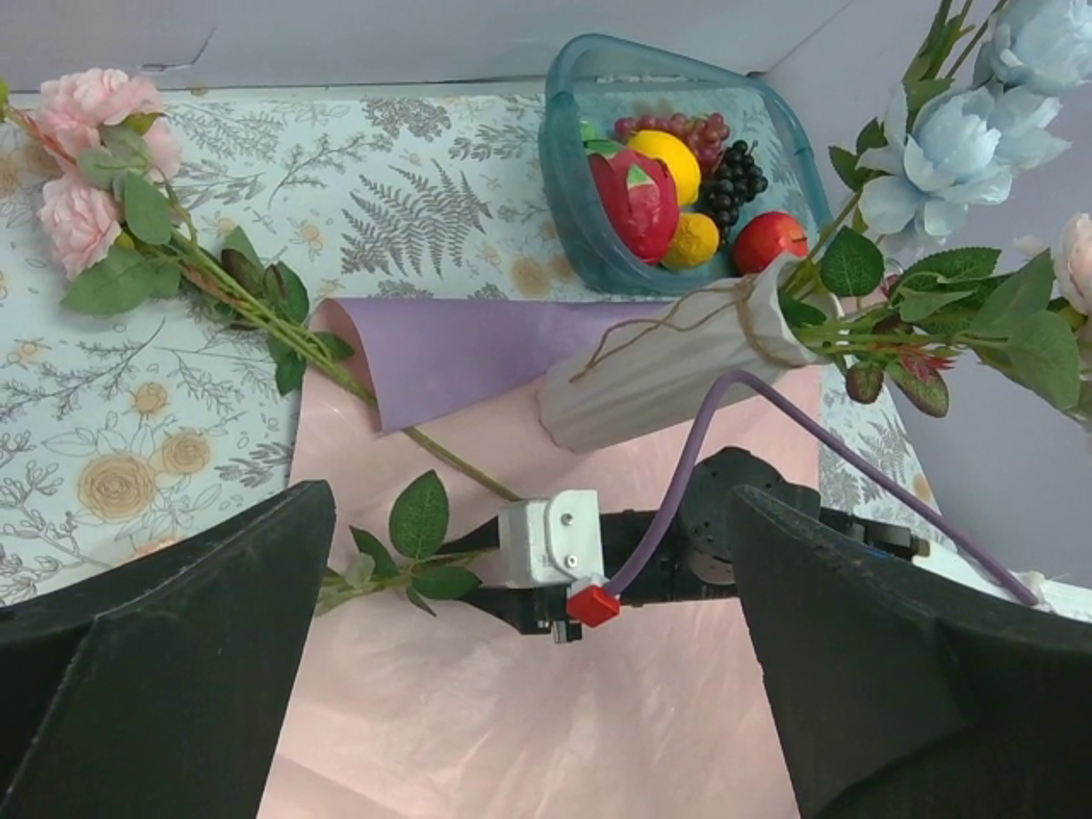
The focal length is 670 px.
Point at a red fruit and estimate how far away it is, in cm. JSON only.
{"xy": [772, 234], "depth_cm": 71.6}
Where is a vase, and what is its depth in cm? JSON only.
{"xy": [642, 383], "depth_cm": 46.7}
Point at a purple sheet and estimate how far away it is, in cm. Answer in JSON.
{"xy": [441, 354], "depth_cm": 49.8}
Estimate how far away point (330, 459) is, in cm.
45.9
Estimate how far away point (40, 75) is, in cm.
41.7
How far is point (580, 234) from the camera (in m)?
0.577
